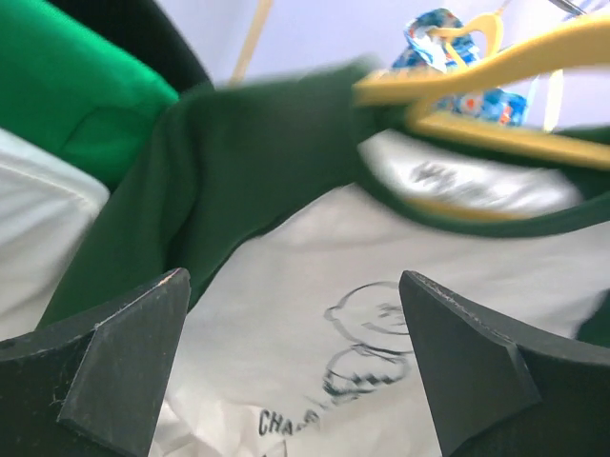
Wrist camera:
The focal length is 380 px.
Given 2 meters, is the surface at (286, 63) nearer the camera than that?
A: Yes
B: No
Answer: A
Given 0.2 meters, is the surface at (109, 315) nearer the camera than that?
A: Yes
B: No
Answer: A
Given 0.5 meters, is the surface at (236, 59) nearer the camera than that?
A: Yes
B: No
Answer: B
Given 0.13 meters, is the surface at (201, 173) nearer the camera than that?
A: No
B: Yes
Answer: A
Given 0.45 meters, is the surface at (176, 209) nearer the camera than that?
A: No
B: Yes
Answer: B
